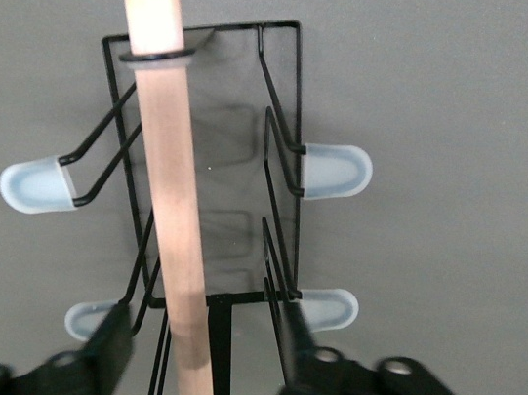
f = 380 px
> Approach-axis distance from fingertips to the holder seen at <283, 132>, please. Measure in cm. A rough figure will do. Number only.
12
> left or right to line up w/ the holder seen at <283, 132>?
right
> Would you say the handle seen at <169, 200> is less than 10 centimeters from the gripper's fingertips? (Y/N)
Y
